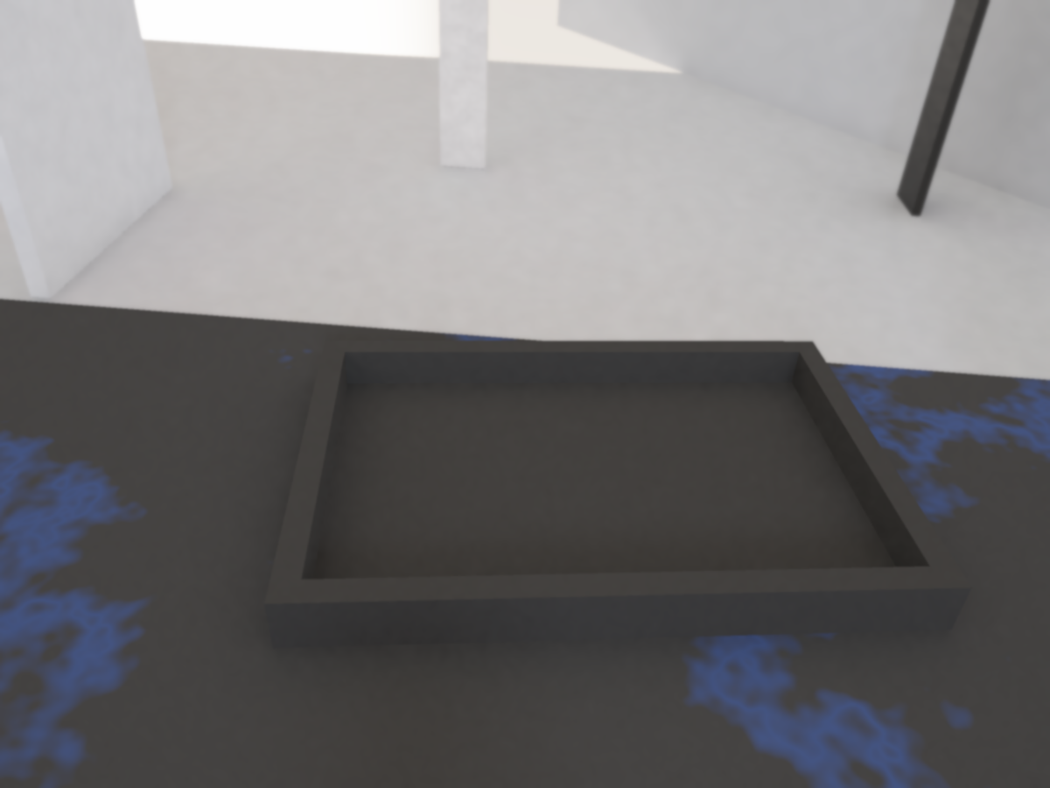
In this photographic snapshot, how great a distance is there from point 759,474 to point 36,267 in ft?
7.526

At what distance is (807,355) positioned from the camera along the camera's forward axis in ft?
0.997

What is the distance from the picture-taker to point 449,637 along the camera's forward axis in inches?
8.43

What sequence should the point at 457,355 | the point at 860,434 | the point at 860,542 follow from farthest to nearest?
the point at 457,355
the point at 860,434
the point at 860,542

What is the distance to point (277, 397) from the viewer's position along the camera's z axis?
0.975 ft

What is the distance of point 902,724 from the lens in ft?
0.662

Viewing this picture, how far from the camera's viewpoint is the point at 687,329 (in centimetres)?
220.7

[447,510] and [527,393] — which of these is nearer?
[447,510]

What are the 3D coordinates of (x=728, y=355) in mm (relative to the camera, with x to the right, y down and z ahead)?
(71, -14, 305)

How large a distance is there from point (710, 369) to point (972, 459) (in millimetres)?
90

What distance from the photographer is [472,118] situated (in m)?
2.963

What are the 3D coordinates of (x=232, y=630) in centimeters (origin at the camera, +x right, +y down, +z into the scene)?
(-7.3, 5.9, 21.6)

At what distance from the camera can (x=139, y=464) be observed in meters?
0.266

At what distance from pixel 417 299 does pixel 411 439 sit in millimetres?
2034

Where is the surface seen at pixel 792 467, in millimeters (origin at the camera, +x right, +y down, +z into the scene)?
(84, 23, 273)

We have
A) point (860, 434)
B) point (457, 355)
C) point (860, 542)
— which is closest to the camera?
point (860, 542)

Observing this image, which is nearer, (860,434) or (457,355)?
(860,434)

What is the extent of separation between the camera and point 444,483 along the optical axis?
0.852 ft

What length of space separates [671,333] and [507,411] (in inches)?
76.44

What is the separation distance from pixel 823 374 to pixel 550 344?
0.306 feet

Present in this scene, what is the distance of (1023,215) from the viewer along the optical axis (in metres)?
2.924

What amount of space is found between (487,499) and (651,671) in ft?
0.232
